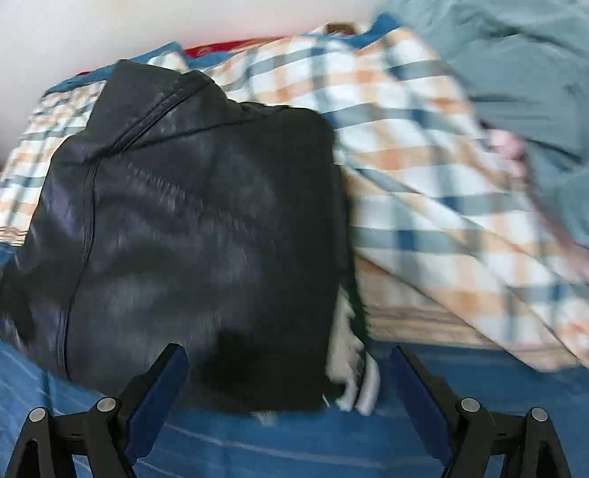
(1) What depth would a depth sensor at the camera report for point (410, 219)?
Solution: Depth: 266 mm.
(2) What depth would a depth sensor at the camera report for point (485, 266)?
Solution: Depth: 243 mm.
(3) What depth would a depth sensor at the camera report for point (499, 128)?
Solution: Depth: 284 mm.
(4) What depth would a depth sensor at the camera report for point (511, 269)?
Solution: Depth: 237 mm.
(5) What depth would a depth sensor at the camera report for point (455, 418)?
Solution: Depth: 60 mm.
